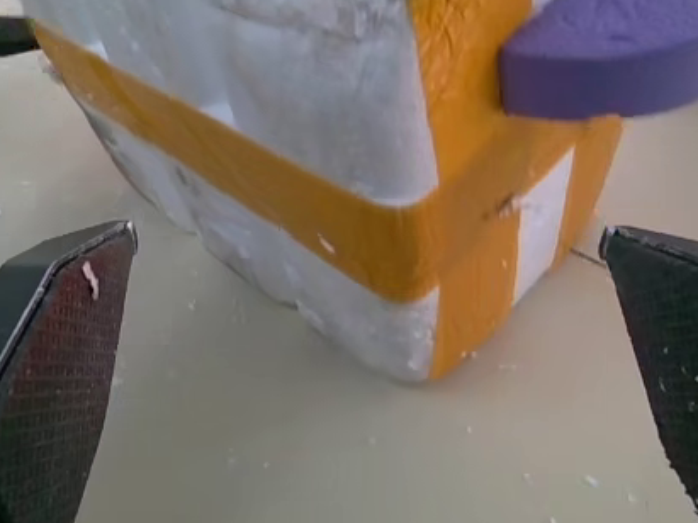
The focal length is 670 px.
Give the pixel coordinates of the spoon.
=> No spoon in view.
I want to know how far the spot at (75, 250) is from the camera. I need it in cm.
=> 8.2
